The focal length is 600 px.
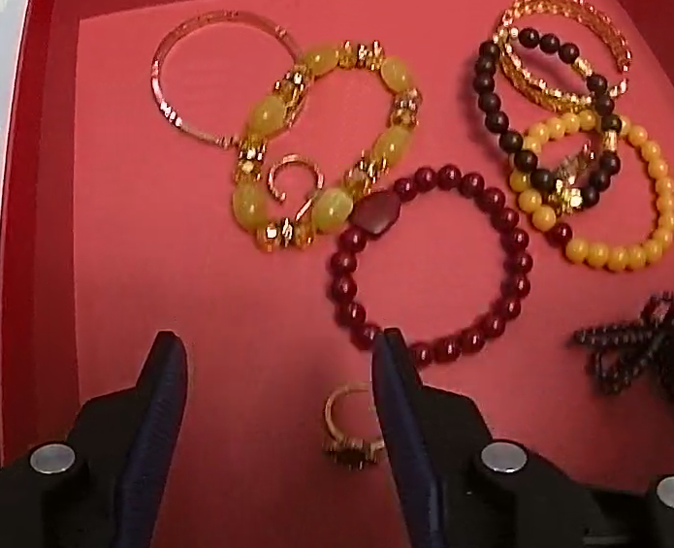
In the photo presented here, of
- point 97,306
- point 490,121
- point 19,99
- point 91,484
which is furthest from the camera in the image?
point 490,121

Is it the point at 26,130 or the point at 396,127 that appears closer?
the point at 26,130

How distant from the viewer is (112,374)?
0.516ft

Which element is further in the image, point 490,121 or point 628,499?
point 490,121

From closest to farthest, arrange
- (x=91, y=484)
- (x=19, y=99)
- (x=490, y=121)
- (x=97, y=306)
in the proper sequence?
(x=91, y=484)
(x=19, y=99)
(x=97, y=306)
(x=490, y=121)

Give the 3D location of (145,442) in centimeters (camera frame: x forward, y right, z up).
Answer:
(8.7, -2.9, -2.7)

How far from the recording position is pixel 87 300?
0.17m

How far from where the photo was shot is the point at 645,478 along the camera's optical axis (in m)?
0.15

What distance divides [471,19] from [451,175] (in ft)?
0.26

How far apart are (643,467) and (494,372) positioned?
0.187ft

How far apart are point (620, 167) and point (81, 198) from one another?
180 mm

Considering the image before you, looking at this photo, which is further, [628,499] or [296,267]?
[296,267]

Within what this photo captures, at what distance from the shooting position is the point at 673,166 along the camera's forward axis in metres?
0.20

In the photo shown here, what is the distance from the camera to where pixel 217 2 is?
21.2 cm

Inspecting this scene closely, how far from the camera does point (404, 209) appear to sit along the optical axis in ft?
0.60

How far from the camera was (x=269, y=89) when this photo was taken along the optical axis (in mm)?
198

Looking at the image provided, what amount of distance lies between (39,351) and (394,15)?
17.4 centimetres

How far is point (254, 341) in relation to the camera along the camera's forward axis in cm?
16.5

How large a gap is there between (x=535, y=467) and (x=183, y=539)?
101mm

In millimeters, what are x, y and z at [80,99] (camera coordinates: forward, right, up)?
(191, -91, 61)

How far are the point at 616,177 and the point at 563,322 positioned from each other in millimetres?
60

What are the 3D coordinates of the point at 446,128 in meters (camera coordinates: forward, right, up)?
(0.196, 0.038, 0.048)

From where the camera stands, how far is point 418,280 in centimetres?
17.5
